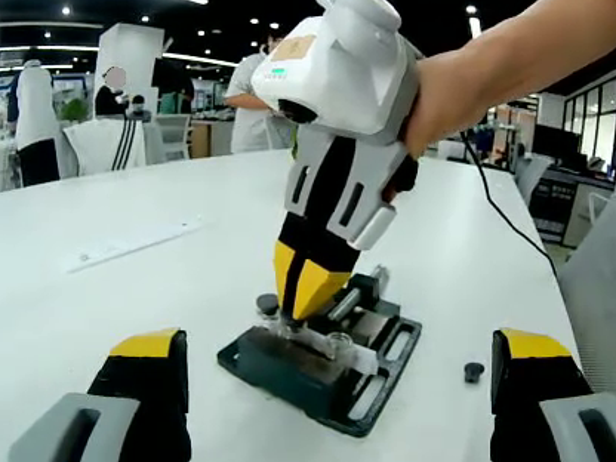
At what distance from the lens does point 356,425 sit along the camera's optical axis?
19.4 cm

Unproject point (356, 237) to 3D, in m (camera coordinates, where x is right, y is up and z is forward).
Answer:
(0.028, -0.004, 0.183)

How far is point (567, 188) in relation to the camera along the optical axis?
2.046 meters

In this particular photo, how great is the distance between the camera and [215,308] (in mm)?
334

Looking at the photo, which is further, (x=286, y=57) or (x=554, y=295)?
(x=554, y=295)

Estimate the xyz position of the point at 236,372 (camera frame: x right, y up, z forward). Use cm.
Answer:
(-6.1, -11.9, 23.9)

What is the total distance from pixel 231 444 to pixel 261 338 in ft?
0.286

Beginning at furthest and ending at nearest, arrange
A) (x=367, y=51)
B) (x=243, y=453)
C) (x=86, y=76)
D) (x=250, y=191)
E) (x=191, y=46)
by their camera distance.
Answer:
(x=191, y=46) → (x=86, y=76) → (x=250, y=191) → (x=243, y=453) → (x=367, y=51)

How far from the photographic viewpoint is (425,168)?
1.370 metres

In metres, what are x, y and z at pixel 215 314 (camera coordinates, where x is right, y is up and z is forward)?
(-0.101, -0.092, 0.324)

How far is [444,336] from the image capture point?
305 millimetres

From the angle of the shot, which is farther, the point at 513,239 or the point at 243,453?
the point at 513,239

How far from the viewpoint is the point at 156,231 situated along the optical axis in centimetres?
51.8

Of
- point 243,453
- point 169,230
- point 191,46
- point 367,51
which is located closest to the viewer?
point 367,51

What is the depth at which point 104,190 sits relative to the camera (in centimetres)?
73.3

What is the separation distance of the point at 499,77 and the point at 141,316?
38.8 centimetres

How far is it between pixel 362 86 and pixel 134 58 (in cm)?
501.9

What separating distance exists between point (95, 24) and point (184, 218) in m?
5.236

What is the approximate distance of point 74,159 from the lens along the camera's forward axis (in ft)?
2.757

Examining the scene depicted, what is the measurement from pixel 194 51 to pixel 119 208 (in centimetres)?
545.1

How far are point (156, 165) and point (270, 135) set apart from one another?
0.707 m

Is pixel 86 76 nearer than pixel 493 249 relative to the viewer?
No

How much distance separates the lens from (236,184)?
0.904 meters
